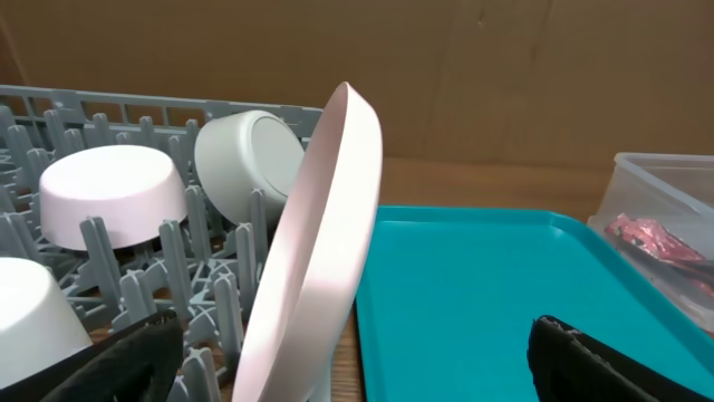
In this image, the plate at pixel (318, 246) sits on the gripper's left.
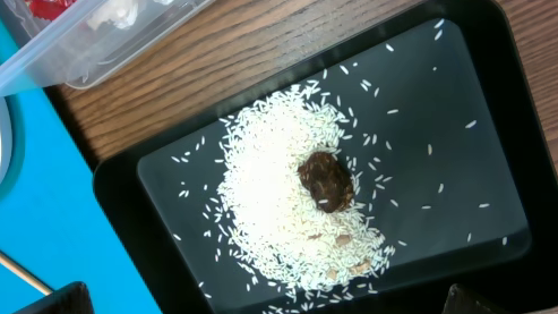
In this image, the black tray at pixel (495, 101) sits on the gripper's right.
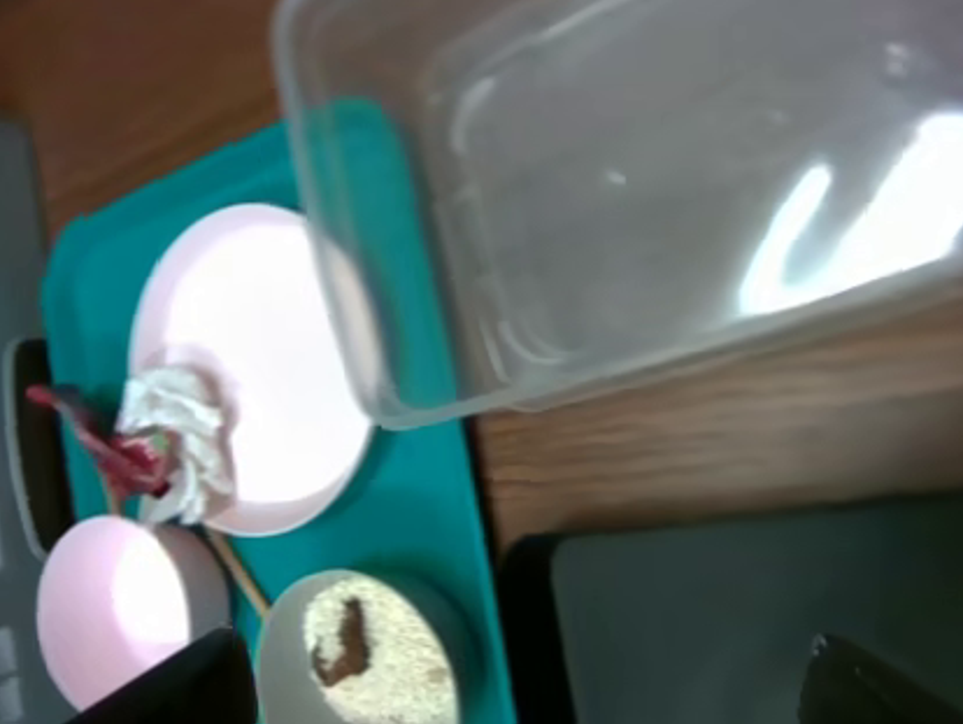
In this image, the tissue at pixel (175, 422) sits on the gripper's left.
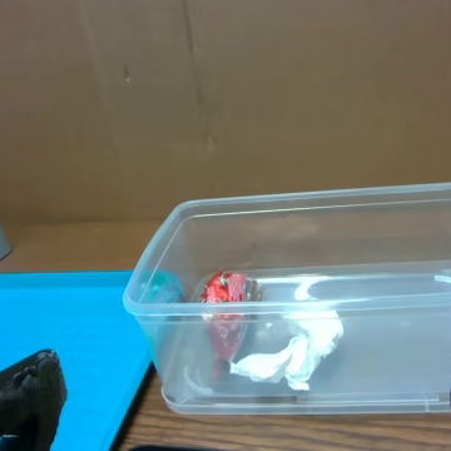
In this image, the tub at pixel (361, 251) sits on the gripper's right.
